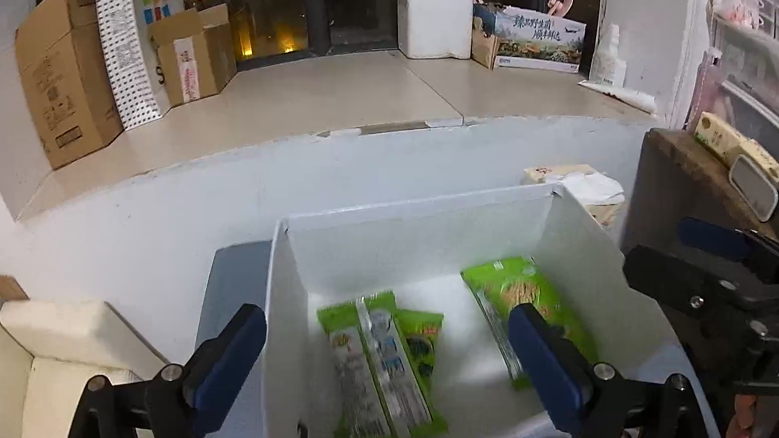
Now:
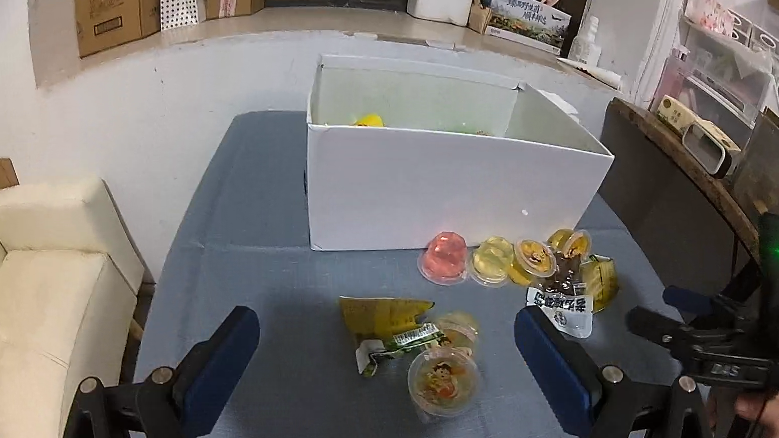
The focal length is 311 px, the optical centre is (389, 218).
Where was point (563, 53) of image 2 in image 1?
[582, 70]
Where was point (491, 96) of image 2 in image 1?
[519, 212]
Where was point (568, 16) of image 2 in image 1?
[583, 26]
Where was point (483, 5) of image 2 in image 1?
[487, 32]
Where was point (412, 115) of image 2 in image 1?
[418, 258]
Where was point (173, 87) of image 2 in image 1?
[142, 222]
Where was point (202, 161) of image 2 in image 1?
[197, 287]
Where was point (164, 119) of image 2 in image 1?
[145, 253]
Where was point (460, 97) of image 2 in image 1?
[478, 225]
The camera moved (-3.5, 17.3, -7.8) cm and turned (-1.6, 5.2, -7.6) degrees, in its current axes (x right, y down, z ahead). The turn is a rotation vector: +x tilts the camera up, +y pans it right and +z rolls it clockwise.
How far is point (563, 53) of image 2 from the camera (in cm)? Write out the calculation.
Match in image 1: (582, 70)
Lens distortion: too large to triangulate
Depth by eye: about 80.1 cm
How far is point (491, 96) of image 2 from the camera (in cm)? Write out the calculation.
Match in image 1: (519, 212)
Lens distortion: too large to triangulate
Depth by eye: about 39.9 cm
